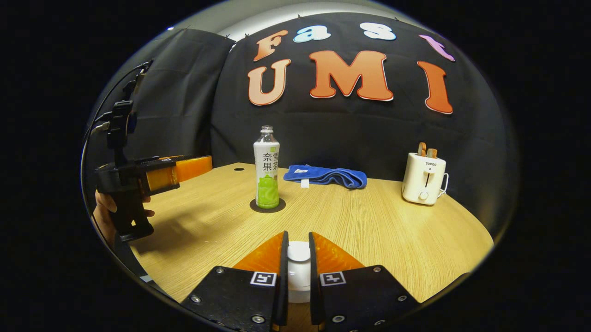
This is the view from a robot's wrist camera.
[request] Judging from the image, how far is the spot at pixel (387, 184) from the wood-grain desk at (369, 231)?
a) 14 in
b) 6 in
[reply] a) 14 in
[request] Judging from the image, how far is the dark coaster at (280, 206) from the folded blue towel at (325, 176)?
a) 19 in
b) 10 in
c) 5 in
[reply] b) 10 in
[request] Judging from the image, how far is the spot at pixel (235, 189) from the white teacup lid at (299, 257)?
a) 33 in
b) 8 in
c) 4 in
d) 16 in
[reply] d) 16 in
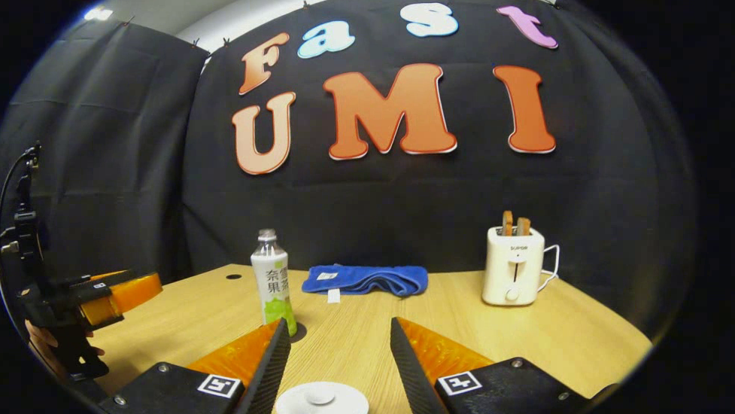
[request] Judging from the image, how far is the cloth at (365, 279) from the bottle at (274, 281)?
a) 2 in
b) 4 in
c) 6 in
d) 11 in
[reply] d) 11 in
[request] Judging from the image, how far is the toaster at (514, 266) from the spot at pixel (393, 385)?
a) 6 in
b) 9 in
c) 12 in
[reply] c) 12 in
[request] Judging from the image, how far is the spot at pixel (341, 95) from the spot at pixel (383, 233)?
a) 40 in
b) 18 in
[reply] b) 18 in
